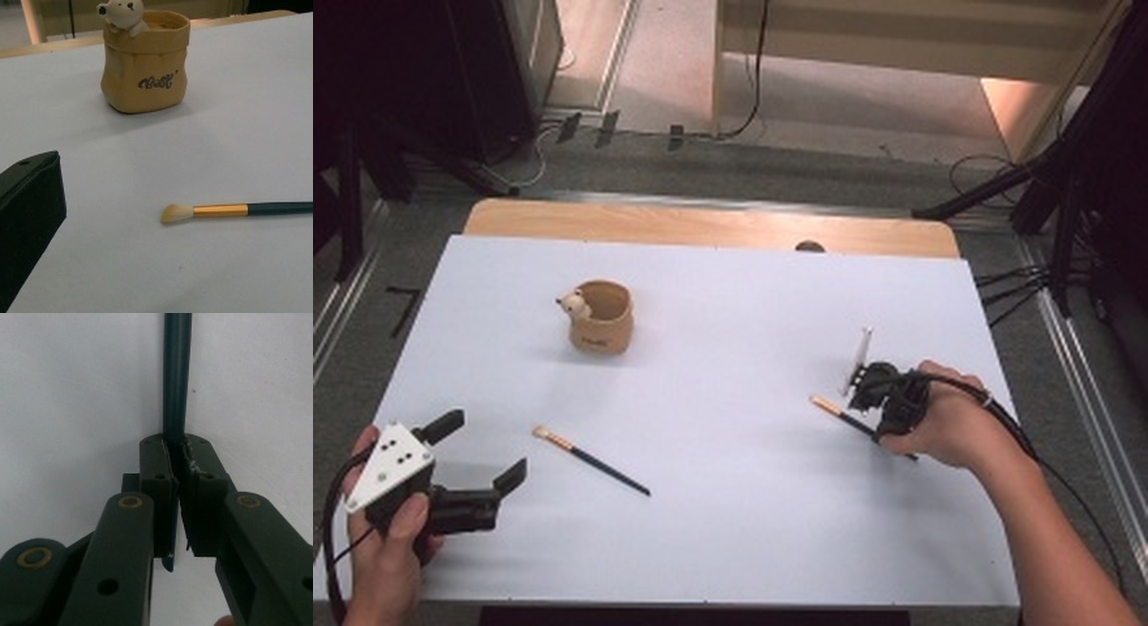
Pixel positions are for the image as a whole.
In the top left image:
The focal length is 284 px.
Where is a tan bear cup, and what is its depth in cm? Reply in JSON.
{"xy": [144, 62], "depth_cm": 23.9}
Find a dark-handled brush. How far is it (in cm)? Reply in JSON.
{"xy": [250, 210], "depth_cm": 18.3}
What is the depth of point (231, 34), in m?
0.476
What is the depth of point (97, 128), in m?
0.252
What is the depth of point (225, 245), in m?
0.168
